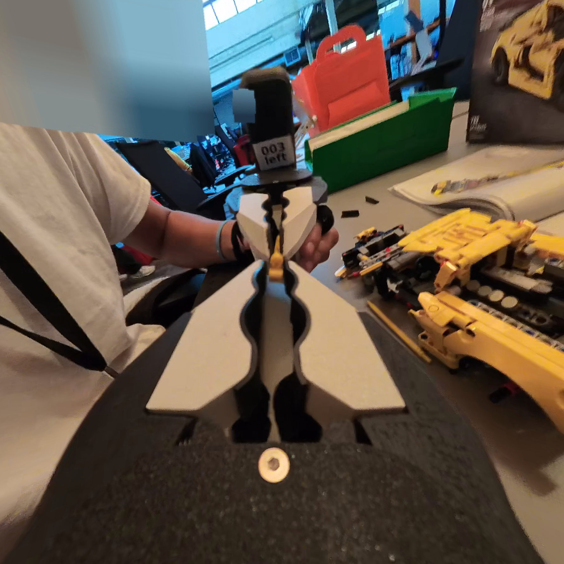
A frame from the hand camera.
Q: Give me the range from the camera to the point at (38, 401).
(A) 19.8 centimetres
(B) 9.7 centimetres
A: (A) 19.8 centimetres
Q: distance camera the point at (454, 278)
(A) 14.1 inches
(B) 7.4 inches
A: (B) 7.4 inches
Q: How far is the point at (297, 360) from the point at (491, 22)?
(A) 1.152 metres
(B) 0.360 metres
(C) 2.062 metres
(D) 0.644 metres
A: (D) 0.644 metres
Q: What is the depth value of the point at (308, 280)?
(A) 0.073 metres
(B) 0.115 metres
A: (B) 0.115 metres
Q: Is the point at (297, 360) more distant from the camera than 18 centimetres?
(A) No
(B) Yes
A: (A) No
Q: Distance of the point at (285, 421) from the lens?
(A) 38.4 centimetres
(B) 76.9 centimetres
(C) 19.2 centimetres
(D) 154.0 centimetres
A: (C) 19.2 centimetres
